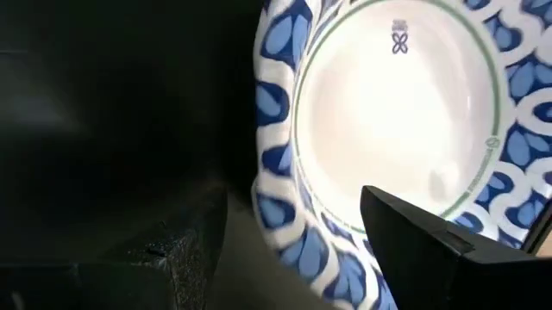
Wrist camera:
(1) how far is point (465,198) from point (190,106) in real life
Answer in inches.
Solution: 7 inches
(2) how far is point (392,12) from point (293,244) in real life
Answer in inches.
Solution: 5 inches
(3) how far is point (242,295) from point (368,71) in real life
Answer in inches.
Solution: 5 inches
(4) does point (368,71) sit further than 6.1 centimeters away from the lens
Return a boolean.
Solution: True
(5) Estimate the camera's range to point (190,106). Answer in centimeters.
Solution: 12 centimeters
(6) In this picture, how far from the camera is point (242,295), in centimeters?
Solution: 15 centimeters
